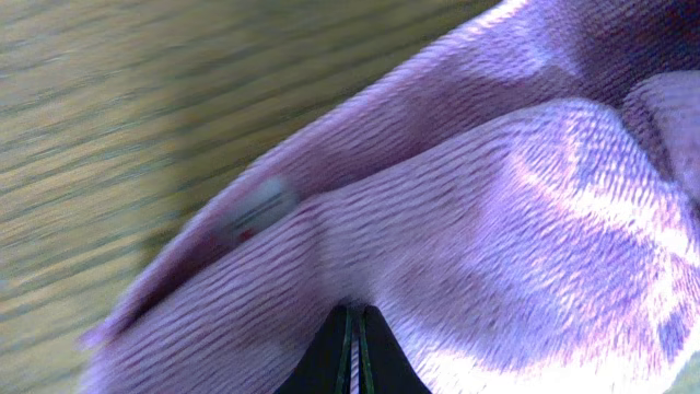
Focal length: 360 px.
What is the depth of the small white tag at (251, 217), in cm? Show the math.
Actual span ≈ 1.9 cm
Edges: (226, 238), (288, 187)
Span in pixels = √((288 - 226)² + (238 - 187)²) = 80 px
Distance from the camera = focal length × actual span / span in pixels = 360 × 1.9 / 80 = 8.6 cm
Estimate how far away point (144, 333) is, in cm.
7.9
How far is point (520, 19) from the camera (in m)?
0.09
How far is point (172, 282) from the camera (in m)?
0.08
